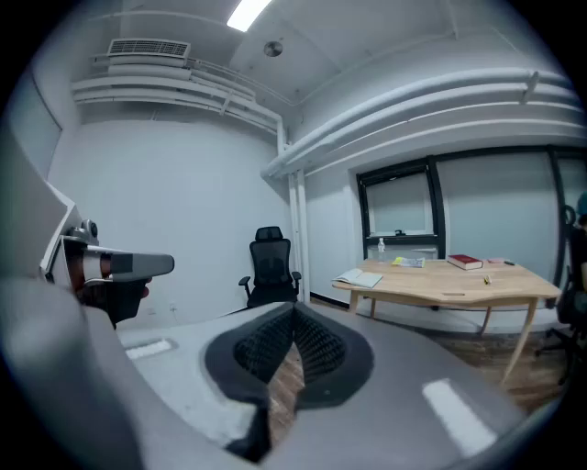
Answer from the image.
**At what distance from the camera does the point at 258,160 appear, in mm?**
About 2014 millimetres

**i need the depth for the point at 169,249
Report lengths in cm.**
About 124.4 centimetres

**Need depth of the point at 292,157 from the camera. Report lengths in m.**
About 1.556 metres

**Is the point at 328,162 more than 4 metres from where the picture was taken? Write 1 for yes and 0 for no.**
0

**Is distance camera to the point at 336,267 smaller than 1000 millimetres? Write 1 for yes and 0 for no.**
0

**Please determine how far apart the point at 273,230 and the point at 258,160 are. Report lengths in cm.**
About 119.2 centimetres

